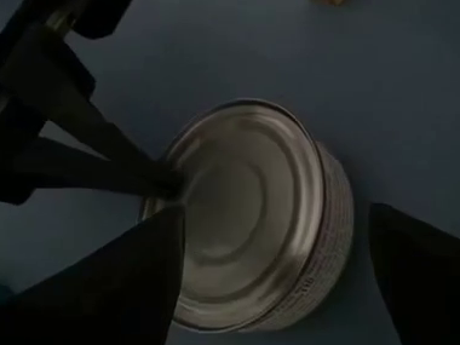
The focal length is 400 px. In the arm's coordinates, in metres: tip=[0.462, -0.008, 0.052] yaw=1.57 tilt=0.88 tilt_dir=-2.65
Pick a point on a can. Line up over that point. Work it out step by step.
Can: pixel (265, 199)
Where the gripper would land: (322, 234)
Error right in the image ~ -0.022 m
Error up in the image ~ 0.016 m
Image right, in the arm's axes = (cos(yaw), sin(yaw)) = (cos(1.57), sin(1.57)) = (0.001, 1.000)
Image up, in the arm's axes = (-sin(yaw), cos(yaw)) = (-1.000, 0.001)
Move = error right * image right + error up * image up = -0.022 * (0.001, 1.000) + 0.016 * (-1.000, 0.001) = (-0.016, -0.022) m
New position = tip + move = (0.462, -0.008) + (-0.016, -0.022) = (0.446, -0.030) m
Distance to move = sqrt((-0.016)**2 + (-0.022)**2) = 0.027 m
Lined up before moving (within 0.02 m)? 0.027 >= 0.02, so no
